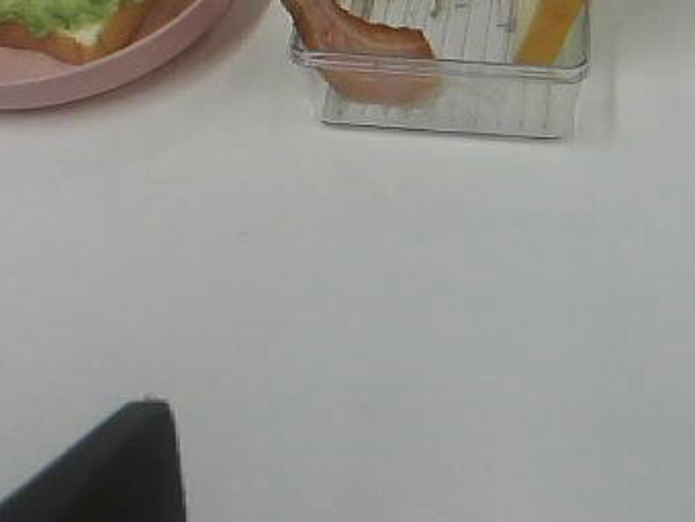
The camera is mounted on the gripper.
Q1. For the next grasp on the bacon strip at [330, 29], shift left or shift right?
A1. left

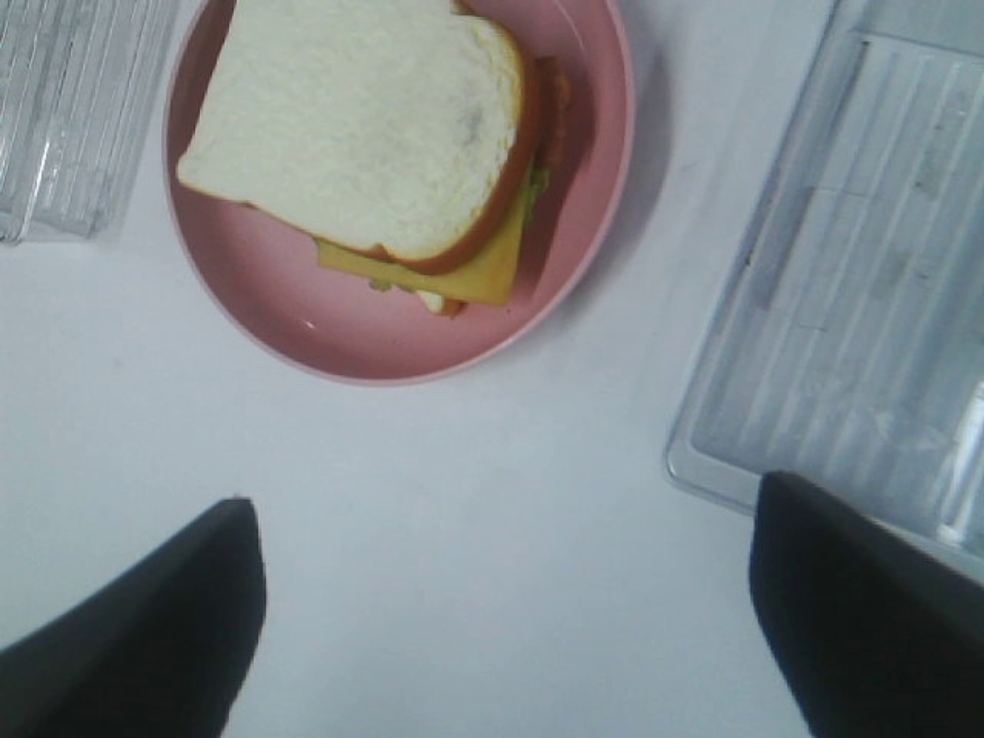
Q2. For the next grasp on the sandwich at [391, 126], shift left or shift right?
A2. left

